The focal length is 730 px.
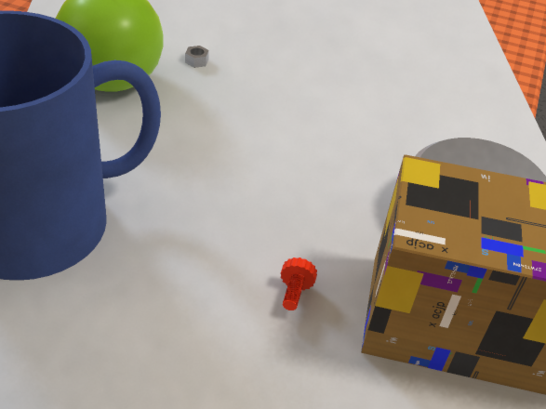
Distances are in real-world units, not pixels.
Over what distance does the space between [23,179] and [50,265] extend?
2.45 inches

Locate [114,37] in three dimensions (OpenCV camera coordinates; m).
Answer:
(-0.101, -0.107, 0.470)

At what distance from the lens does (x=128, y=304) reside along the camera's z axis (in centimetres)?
38.0

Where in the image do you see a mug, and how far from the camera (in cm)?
[20, 155], 33.1 cm

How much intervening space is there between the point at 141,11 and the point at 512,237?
28.4cm

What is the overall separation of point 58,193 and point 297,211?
0.487 feet

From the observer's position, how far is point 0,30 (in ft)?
1.236

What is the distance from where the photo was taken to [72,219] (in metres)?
0.376

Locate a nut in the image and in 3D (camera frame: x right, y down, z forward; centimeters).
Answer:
[196,56], at (-5.7, -11.0, 54.5)

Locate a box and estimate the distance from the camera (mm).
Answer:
[499,280], 318 mm

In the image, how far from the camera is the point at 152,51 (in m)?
0.490

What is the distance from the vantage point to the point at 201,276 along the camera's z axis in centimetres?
39.9

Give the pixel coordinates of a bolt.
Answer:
(297, 280)

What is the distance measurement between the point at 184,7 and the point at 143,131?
0.238m

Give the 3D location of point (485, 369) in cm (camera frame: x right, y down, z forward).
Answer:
(10.4, 8.1, 36.0)

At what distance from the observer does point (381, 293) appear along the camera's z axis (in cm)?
33.9

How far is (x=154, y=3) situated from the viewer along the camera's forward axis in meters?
0.614

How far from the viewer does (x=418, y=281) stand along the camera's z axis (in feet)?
1.078
